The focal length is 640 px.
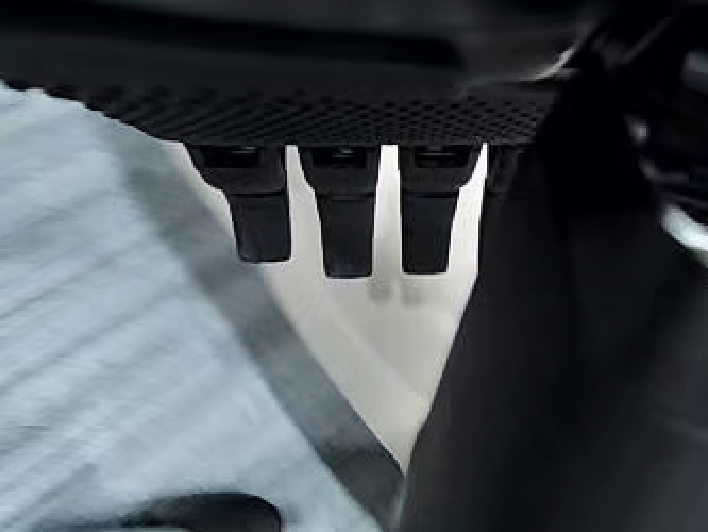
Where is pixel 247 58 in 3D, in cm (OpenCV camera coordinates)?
(-1.0, -2.1, 6.4)

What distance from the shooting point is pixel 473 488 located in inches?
3.28

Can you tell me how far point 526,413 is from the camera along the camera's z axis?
7.6 centimetres

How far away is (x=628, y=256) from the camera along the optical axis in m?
0.063

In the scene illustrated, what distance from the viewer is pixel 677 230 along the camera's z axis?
58mm

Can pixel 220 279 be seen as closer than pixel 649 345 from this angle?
No

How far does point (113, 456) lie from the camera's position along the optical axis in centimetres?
60.0

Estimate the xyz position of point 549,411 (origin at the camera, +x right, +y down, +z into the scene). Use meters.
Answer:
(0.022, 0.016, 0.073)

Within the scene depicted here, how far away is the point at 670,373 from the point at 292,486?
23.07 inches

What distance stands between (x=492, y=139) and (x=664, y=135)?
32 millimetres

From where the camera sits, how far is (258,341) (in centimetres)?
64.1

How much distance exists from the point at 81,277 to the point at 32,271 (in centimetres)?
4.2

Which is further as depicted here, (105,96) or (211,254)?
(211,254)

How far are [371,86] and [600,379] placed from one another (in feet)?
0.132

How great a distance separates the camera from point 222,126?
8.8 cm

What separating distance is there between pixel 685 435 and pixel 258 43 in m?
0.057

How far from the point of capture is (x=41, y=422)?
59.6cm

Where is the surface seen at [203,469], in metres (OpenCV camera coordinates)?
(-0.132, 0.179, 0.607)

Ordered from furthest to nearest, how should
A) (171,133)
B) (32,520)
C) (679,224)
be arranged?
(32,520)
(171,133)
(679,224)

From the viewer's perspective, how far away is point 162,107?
79 millimetres

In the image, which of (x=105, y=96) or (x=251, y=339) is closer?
(x=105, y=96)

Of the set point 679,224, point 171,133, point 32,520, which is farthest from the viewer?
point 32,520
